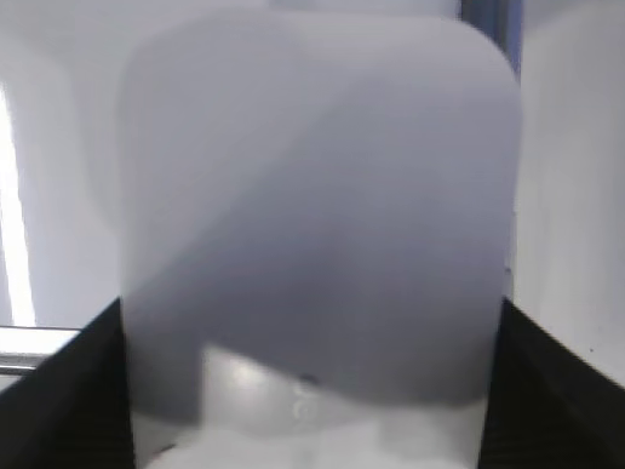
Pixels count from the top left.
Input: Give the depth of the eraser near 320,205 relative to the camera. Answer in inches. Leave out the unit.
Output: 3.6
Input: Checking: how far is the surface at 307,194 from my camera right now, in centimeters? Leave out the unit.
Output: 9.0
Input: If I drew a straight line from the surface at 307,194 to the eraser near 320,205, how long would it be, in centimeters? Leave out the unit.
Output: 0.3
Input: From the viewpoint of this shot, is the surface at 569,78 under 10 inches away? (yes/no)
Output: Yes.
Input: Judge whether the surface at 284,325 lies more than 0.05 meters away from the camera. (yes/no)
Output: Yes.
